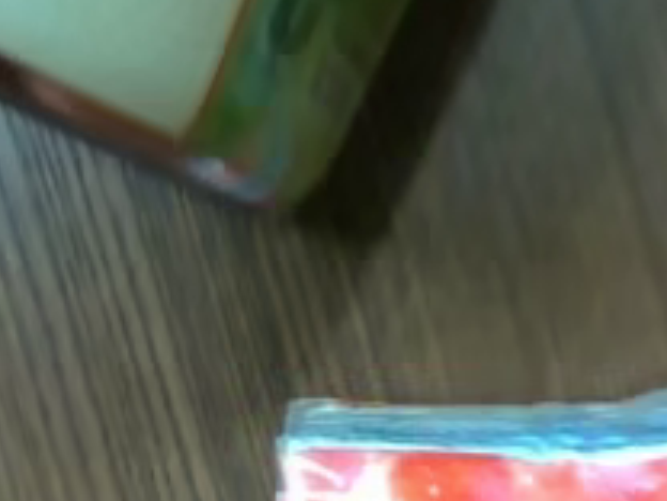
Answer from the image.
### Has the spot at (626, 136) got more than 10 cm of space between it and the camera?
yes

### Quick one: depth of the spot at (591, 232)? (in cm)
14.2 cm

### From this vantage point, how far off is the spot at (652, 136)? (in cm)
14.1 cm

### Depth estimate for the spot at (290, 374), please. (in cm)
14.3 cm

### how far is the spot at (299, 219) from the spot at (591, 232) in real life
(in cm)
4.0 cm

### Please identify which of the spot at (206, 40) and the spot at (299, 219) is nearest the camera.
the spot at (206, 40)

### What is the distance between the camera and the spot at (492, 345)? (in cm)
14.2 cm

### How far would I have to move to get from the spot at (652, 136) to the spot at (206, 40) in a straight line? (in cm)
7.9 cm

